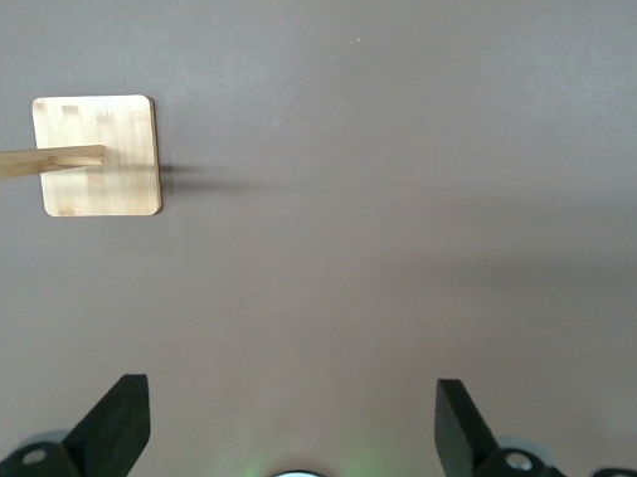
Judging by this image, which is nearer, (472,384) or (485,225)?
(485,225)

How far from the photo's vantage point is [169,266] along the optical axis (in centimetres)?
69.1

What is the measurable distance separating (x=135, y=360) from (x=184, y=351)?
7.6 centimetres

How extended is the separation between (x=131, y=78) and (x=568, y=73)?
1.863 feet

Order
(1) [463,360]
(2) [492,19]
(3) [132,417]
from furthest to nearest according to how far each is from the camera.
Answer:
(1) [463,360] → (2) [492,19] → (3) [132,417]

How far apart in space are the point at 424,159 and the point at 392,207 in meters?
0.08

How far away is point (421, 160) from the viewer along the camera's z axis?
2.114ft

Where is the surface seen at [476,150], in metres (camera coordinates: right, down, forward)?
(0.209, -0.117, 0.639)

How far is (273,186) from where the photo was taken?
66.0 cm

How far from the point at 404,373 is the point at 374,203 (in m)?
0.25

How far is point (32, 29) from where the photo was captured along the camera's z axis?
2.057 feet

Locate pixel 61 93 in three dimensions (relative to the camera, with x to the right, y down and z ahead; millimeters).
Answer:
(-343, -193, 644)

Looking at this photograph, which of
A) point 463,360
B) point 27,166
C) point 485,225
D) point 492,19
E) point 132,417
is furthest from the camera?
point 463,360

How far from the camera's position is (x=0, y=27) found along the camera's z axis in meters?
0.63

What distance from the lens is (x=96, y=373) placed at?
2.402 feet

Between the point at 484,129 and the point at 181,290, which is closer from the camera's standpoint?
the point at 484,129

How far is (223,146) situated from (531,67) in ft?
1.36

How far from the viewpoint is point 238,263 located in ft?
2.25

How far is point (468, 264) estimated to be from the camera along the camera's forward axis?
673 millimetres

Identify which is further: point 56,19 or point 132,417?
point 56,19

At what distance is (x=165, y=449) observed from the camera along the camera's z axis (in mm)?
756

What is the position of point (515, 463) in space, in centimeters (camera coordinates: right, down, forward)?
(4.2, 4.8, 10.4)

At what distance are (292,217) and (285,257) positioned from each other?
0.06m
